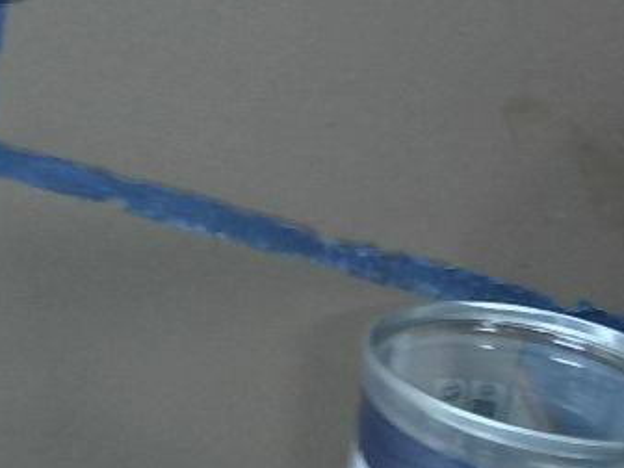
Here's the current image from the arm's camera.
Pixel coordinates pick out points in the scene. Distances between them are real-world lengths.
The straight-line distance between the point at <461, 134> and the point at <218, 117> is 6 centimetres.
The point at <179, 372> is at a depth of 25 centimetres.
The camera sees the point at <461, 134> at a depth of 22 centimetres.
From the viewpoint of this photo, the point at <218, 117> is 23 centimetres away.
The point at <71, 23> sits 23 centimetres from the camera.
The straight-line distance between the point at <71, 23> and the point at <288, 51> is 6 centimetres.
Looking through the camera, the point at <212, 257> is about 24 centimetres away.
